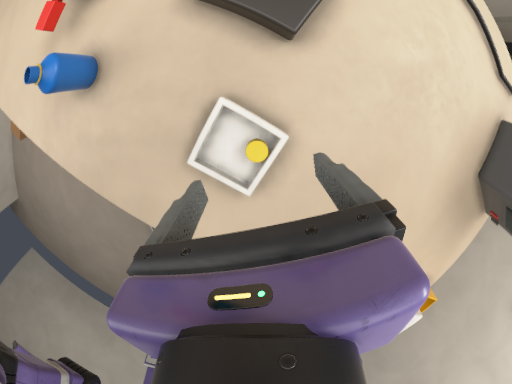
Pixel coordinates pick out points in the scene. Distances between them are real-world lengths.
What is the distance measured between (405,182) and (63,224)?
108.34 inches

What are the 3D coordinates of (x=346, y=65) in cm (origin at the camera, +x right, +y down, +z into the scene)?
(13.6, -19.0, 22.5)

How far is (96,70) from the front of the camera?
20.7cm

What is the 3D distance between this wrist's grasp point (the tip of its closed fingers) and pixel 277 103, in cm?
13.7

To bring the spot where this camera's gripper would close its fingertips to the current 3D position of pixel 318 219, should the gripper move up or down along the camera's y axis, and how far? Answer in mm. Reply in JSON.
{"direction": "down", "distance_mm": 24}

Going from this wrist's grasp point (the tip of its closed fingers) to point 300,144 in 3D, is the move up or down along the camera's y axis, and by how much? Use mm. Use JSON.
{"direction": "up", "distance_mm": 59}

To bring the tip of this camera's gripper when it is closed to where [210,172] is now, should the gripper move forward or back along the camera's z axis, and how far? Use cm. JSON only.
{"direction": "forward", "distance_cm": 9.4}

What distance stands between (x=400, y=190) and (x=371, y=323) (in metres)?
0.39

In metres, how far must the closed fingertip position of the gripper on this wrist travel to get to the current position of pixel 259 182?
0.13

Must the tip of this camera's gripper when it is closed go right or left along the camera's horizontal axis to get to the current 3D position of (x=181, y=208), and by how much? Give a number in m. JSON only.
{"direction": "left", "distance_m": 0.058}

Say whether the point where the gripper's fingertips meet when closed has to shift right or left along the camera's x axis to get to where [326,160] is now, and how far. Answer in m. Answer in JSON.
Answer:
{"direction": "right", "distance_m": 0.056}

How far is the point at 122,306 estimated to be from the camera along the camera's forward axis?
0.05 meters

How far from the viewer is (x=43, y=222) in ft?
4.66

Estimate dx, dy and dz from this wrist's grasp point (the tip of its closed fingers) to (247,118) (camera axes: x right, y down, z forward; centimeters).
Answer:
(-1.3, -8.4, 6.0)

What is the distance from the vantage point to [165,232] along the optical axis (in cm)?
11.2

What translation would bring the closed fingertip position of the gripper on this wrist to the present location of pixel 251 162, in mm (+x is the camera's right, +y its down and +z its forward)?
(-9, -31, 104)

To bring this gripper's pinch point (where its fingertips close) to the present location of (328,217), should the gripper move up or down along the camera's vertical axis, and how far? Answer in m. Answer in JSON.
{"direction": "down", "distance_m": 0.024}

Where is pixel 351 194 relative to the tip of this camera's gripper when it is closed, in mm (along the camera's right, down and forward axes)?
(52, 15, -85)

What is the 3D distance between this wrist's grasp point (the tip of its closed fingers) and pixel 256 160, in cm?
8.9

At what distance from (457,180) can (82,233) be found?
2662mm
